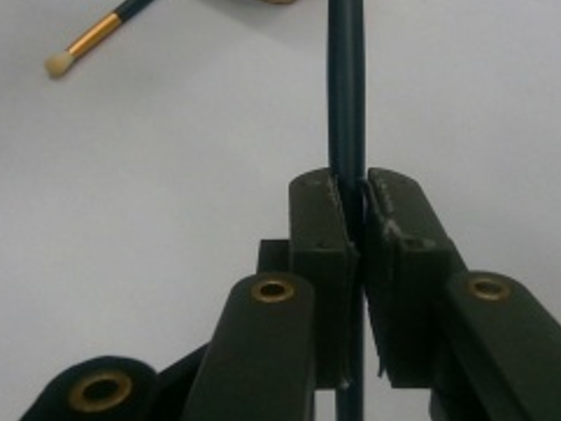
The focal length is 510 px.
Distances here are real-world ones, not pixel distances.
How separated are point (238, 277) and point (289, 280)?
0.411 feet

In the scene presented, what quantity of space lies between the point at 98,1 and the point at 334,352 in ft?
0.947

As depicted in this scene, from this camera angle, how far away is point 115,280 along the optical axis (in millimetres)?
206

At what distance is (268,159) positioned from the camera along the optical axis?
0.744 feet

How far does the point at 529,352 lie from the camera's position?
0.193ft

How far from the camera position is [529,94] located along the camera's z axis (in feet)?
0.740

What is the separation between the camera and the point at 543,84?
0.228 m

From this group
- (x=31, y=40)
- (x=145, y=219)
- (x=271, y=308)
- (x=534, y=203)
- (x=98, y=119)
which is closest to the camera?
(x=271, y=308)

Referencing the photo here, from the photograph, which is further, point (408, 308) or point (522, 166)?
point (522, 166)

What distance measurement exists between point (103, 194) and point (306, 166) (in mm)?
90

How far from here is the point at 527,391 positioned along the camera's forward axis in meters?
0.053

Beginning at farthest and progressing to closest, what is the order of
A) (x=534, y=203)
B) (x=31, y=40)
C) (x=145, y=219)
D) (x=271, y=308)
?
1. (x=31, y=40)
2. (x=145, y=219)
3. (x=534, y=203)
4. (x=271, y=308)

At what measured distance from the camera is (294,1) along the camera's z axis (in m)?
0.281

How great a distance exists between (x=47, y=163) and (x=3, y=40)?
0.102 m

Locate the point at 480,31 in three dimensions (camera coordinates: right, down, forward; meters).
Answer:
(0.101, -0.090, 0.251)

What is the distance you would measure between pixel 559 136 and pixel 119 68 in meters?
0.216

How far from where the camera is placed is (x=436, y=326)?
7.7cm

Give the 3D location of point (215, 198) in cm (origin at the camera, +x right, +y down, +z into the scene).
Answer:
(-2.7, -0.5, 22.0)

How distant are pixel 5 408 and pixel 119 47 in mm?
185

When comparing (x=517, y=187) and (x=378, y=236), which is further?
(x=517, y=187)

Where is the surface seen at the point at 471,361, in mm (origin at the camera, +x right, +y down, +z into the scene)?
(25, 20, 63)

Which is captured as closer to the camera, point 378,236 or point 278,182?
point 378,236

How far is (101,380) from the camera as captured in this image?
0.202ft
